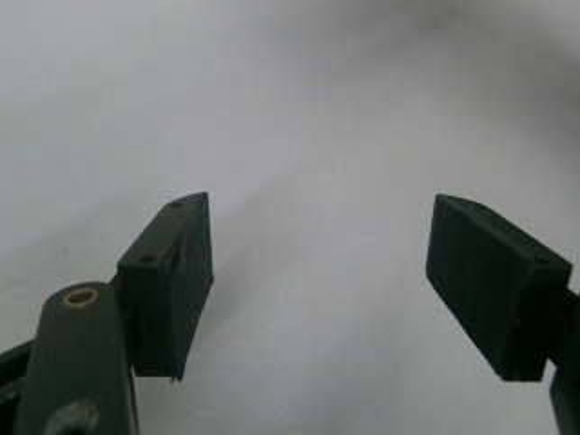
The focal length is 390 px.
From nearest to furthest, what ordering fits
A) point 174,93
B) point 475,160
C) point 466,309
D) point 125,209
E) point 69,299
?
point 69,299 → point 466,309 → point 125,209 → point 174,93 → point 475,160

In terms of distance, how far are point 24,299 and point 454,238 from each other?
12.2cm

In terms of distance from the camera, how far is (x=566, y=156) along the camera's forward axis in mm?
254

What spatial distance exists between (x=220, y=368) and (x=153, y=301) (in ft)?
0.223

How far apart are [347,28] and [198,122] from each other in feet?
0.389

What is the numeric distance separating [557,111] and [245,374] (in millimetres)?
275

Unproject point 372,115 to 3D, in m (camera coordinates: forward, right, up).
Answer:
(0.203, 0.042, 0.053)

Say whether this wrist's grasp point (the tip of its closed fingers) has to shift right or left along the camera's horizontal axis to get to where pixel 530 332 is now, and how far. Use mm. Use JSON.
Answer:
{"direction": "right", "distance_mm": 37}

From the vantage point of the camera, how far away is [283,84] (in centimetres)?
19.0

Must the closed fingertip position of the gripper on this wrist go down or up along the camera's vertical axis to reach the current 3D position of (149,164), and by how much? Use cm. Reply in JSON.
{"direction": "up", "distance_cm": 2.7}

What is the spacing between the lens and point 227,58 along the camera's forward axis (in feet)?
0.603

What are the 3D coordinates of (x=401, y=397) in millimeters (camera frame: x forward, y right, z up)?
(146, 41, -67)

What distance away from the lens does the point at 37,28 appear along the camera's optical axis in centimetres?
15.4

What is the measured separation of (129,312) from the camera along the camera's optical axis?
68 millimetres

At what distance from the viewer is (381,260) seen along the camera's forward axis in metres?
0.167

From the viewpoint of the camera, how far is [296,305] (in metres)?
0.145

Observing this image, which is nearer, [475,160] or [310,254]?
[310,254]

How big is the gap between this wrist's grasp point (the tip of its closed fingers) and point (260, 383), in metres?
0.054

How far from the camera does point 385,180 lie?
0.187 metres

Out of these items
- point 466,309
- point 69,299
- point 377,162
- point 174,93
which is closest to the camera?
point 69,299

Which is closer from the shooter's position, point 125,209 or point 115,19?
point 125,209

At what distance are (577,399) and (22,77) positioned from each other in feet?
0.610

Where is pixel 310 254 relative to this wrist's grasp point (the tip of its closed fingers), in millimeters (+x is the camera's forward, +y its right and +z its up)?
(43, 1, -8)

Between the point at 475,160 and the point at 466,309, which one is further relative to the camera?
the point at 475,160

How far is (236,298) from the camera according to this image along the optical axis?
0.454ft

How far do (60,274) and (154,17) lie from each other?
0.125 meters

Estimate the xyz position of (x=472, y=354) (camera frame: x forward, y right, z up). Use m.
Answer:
(0.165, 0.076, -0.057)
